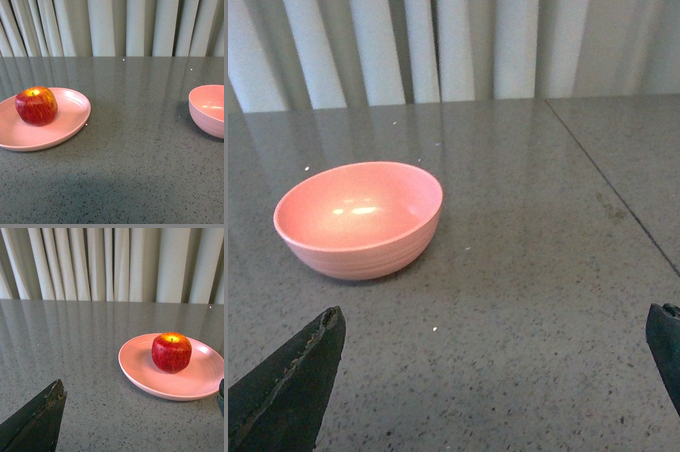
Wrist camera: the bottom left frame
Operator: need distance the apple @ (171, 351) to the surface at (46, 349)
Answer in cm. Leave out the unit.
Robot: 27.5
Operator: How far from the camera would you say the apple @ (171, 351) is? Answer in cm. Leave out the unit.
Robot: 30.5
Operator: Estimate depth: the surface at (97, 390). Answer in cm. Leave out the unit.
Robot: 30.8
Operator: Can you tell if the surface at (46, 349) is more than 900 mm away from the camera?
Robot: no
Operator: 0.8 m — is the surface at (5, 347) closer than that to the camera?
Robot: yes
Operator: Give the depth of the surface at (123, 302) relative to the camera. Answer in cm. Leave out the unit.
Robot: 71.8
